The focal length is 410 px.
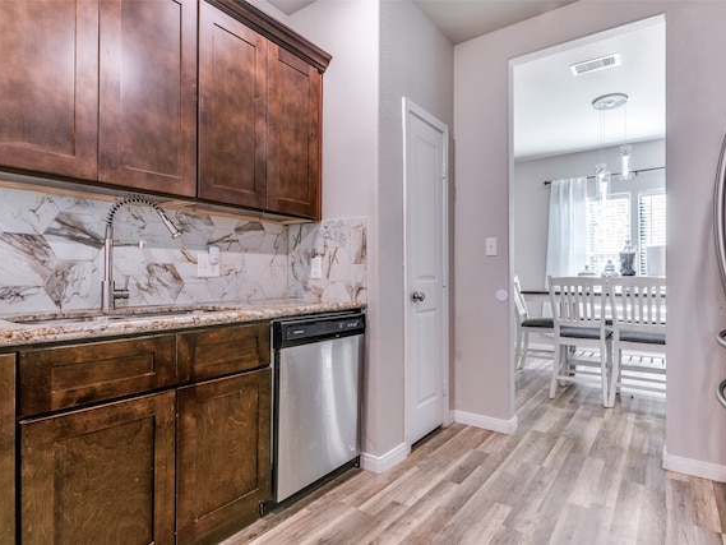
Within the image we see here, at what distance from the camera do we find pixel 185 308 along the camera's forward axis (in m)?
2.08

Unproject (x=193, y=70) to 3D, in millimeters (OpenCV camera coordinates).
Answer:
(-756, -902, 1879)

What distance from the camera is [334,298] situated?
95.1 inches

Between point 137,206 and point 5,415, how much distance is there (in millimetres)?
1132

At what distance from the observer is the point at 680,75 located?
7.07ft

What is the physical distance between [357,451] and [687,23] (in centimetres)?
292

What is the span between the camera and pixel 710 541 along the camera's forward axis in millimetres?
1596

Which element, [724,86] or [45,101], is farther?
[724,86]

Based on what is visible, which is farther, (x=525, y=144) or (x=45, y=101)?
(x=525, y=144)

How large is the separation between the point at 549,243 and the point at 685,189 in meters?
3.65

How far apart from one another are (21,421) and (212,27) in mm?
1743

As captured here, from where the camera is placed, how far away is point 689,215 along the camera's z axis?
2135mm

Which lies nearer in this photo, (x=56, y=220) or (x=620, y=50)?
(x=56, y=220)

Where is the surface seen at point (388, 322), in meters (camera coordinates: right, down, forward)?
(0.15, 0.28, 2.31)

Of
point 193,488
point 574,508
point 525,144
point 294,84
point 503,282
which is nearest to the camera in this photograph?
point 193,488

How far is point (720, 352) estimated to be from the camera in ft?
6.71

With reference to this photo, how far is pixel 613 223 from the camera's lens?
17.5ft

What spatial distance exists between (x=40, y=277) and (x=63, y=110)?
2.23 feet

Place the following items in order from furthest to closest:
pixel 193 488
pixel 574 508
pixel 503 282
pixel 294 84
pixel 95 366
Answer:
pixel 503 282
pixel 294 84
pixel 574 508
pixel 193 488
pixel 95 366

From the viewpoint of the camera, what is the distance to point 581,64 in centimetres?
328

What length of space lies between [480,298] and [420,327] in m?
0.56

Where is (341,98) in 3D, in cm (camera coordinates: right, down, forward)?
(-12, -102, 242)

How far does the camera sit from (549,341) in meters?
5.42
